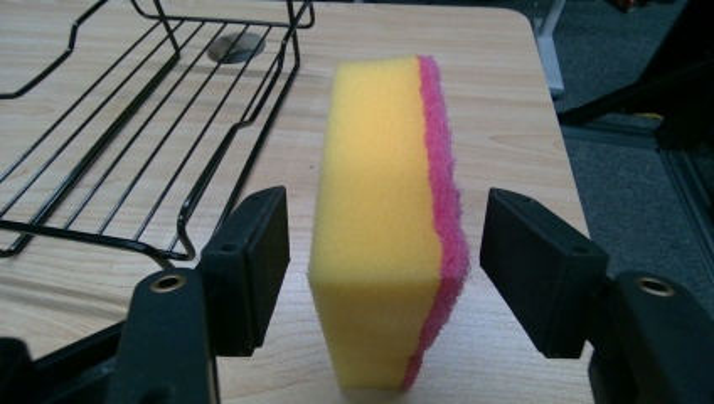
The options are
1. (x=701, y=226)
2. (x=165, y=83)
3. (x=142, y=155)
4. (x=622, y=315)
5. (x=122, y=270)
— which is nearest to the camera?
(x=622, y=315)

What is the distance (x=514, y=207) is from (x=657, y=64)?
1238 mm

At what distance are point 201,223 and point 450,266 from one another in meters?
0.17

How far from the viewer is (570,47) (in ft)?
4.64

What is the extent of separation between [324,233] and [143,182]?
0.20 m

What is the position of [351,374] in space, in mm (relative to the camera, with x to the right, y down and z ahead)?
(-2, 60, 127)

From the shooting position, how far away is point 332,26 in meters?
0.33

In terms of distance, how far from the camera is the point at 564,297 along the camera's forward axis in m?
0.07

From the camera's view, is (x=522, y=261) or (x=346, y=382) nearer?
(x=522, y=261)

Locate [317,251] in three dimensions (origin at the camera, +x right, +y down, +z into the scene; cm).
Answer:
(-0.7, 0.9, 6.9)

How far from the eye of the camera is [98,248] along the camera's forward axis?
19.7cm

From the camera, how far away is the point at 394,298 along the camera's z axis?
69 mm

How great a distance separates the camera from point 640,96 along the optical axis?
0.98 metres

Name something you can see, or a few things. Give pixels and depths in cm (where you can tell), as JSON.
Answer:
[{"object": "black wire rack", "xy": [143, 127]}, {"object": "yellow sponge", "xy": [376, 221], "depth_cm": 7.2}]

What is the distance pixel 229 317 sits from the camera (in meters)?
0.07

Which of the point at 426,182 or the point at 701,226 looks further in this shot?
the point at 701,226

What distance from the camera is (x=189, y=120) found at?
0.26 metres

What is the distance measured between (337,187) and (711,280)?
1.12 m
